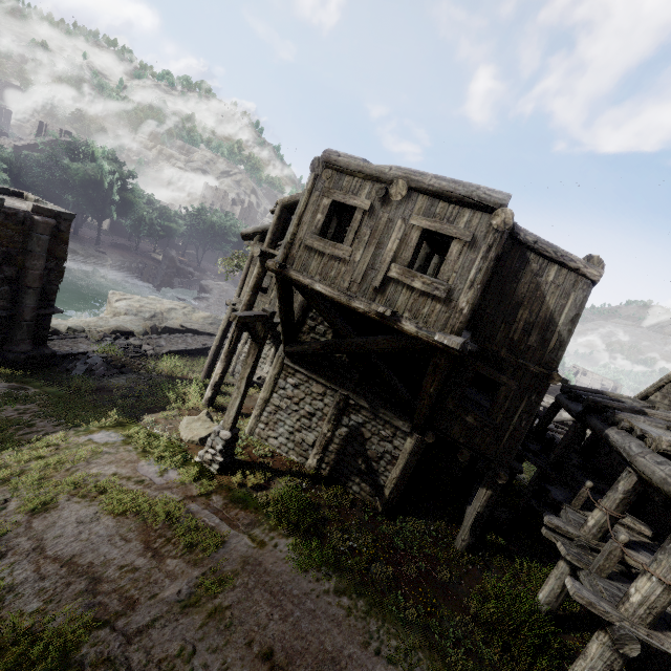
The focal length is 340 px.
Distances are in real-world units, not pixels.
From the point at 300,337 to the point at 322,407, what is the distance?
236 centimetres

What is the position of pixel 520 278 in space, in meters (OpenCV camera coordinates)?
(4.73, -1.46, 8.58)

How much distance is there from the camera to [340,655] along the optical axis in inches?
221

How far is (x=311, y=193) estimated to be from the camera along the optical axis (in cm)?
831

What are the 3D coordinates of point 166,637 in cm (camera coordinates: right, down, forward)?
(-255, 456, 506)

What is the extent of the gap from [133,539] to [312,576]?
141 inches

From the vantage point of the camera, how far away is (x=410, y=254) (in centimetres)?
734

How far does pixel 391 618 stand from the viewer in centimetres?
665

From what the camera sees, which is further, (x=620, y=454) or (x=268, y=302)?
(x=268, y=302)

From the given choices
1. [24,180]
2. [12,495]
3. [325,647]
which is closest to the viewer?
[325,647]

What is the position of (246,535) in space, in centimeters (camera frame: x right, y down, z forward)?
(-193, 435, 730)

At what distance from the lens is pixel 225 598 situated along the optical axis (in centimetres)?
591

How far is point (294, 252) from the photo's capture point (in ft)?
28.0

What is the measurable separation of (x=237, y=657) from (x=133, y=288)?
44520mm

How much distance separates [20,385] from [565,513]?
53.1 ft

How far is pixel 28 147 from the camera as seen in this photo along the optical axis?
48.3 meters

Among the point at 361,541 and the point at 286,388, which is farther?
the point at 286,388

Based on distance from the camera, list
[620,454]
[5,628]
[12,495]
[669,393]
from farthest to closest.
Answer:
1. [669,393]
2. [620,454]
3. [12,495]
4. [5,628]

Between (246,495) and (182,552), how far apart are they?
232 centimetres

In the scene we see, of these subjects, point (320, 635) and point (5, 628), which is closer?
point (5, 628)

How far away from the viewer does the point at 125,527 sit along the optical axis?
6.60m

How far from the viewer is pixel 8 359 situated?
39.0 ft

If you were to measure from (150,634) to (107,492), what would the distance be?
3.33 meters
